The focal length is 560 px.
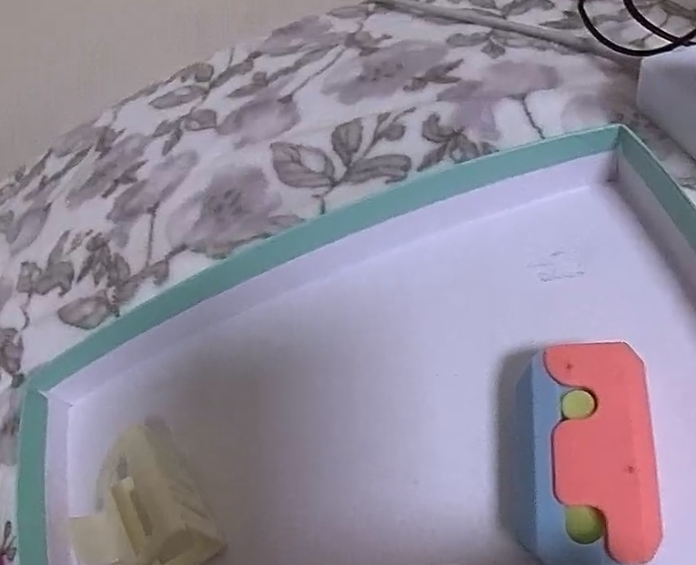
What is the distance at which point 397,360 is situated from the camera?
0.202 meters

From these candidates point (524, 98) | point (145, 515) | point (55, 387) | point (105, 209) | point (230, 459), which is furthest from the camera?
point (105, 209)

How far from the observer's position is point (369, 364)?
0.674ft

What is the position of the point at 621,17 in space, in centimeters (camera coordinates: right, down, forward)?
(15.7, -18.4, 30.5)

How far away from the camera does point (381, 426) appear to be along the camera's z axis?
0.189m

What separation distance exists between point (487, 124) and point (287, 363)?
14.9cm

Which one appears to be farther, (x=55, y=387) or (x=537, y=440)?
(x=55, y=387)

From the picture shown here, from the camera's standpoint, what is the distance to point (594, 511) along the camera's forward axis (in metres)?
0.131

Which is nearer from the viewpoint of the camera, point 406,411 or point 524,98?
point 406,411

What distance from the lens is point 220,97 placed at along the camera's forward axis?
0.378 meters

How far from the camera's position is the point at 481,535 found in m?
0.155

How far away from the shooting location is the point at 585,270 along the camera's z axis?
199 millimetres

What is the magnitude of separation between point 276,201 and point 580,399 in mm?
183

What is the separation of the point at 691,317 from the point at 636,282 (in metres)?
0.025

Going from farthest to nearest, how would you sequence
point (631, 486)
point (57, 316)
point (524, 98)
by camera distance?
1. point (57, 316)
2. point (524, 98)
3. point (631, 486)

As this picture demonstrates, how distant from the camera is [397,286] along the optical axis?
222 millimetres

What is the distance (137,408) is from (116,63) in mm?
339

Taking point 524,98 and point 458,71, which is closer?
point 524,98

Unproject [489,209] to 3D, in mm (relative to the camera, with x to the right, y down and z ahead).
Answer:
(57, -31, 226)

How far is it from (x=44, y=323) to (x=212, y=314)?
14.2 cm

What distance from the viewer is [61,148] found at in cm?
45.4

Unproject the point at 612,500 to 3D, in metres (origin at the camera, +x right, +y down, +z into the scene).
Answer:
(0.071, 0.057, 0.130)

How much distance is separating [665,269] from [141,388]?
8.88 inches
